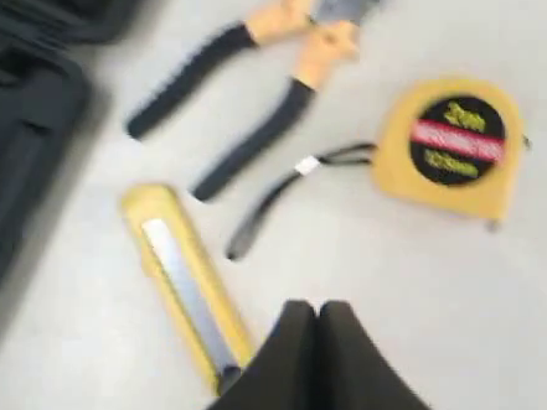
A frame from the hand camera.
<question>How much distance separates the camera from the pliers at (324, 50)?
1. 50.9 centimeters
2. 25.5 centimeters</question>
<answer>2</answer>
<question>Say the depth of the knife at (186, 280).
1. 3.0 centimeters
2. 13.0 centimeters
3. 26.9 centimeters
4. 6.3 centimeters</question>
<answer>3</answer>
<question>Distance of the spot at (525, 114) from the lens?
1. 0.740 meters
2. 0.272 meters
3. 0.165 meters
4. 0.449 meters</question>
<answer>2</answer>
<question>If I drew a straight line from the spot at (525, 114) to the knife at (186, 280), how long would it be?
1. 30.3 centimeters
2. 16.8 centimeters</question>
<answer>2</answer>
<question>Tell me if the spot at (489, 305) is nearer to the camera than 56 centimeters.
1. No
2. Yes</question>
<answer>2</answer>
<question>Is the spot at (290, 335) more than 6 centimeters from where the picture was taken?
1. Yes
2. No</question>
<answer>1</answer>
